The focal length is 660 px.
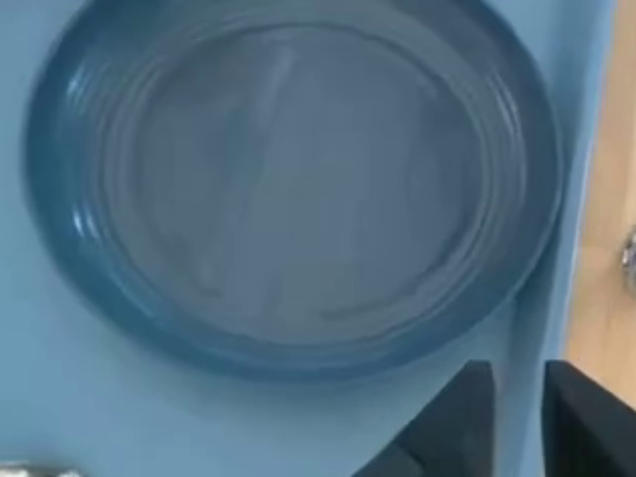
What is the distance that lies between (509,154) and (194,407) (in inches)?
7.67

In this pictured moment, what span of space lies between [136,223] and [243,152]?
0.061m

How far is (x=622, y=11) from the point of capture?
1.304 feet

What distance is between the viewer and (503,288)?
0.988 feet

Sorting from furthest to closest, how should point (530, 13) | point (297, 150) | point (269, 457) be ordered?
point (530, 13), point (297, 150), point (269, 457)

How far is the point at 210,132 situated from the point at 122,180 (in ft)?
0.159

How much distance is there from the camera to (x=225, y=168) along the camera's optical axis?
1.113 feet

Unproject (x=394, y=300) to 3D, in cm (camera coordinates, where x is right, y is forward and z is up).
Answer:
(3.7, 31.0, -2.9)

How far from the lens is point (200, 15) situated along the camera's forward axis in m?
0.363

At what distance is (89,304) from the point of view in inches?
11.29

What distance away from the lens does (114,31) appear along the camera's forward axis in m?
0.348

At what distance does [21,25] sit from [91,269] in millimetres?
150

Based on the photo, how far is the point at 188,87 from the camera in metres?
0.355

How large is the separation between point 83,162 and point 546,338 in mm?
230

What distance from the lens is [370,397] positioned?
0.299m

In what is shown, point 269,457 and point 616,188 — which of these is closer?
point 269,457

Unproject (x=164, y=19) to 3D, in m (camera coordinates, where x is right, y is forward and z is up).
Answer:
(-0.074, 0.359, 0.110)

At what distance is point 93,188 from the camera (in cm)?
32.6

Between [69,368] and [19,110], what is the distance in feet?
0.438

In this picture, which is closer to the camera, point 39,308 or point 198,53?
point 39,308

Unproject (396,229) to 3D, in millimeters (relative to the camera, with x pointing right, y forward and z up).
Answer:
(40, 327, 4)

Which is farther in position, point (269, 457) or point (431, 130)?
point (431, 130)

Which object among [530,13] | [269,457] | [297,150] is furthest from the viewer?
[530,13]
